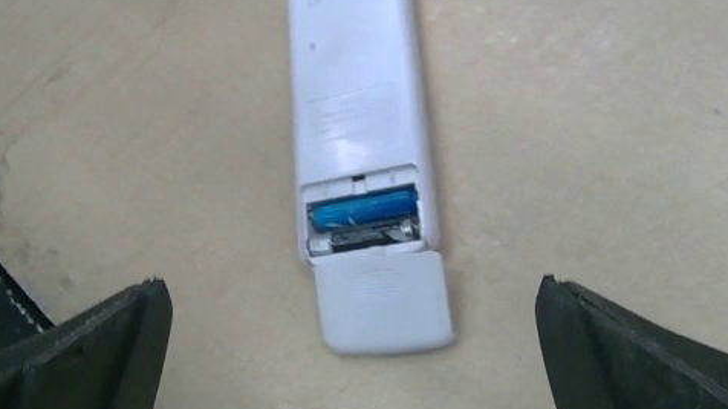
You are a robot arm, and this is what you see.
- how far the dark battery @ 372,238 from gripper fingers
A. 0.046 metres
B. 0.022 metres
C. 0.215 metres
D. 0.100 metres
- D
